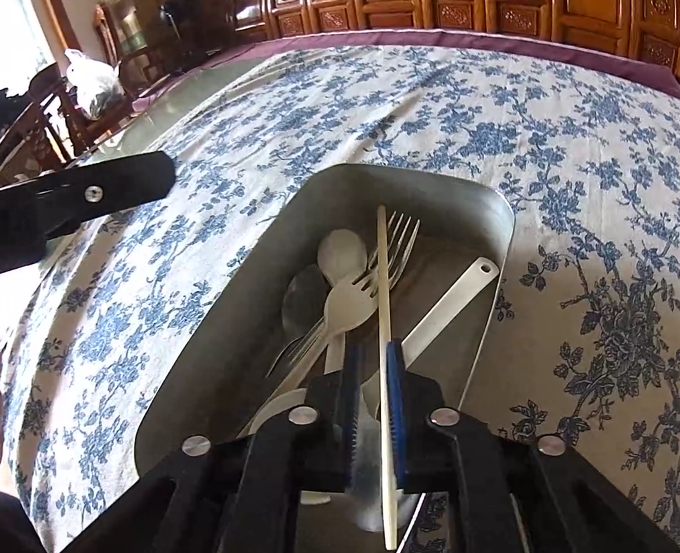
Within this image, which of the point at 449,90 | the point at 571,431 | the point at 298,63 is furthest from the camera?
the point at 298,63

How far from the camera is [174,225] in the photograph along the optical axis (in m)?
0.31

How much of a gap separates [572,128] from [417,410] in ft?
1.10

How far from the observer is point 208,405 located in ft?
0.54

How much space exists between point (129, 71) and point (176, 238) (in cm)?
151.3

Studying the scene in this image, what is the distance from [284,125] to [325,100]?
72 millimetres

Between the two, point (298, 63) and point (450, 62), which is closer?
point (450, 62)

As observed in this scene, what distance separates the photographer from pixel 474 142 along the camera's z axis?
0.28m

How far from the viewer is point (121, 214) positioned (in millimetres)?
347

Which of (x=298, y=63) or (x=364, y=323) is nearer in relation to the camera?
(x=364, y=323)

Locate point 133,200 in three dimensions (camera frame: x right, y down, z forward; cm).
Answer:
(-7.6, -2.6, 10.7)

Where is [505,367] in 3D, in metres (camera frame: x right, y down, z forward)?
(0.085, 0.048, 0.160)

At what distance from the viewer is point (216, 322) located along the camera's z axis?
16.2 cm

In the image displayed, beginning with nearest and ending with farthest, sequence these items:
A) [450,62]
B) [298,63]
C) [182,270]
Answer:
1. [182,270]
2. [450,62]
3. [298,63]

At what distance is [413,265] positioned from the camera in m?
0.21

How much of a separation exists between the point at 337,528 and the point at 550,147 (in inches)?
13.04

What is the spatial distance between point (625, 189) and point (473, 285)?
18.6cm

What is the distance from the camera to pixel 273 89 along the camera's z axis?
0.47m

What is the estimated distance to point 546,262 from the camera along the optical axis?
19.0 centimetres

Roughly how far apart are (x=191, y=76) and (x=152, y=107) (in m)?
0.16

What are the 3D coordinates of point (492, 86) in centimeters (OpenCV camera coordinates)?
(18.2, -23.4, 34.4)

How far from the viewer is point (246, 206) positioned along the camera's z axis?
0.29m

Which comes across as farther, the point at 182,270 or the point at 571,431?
the point at 182,270
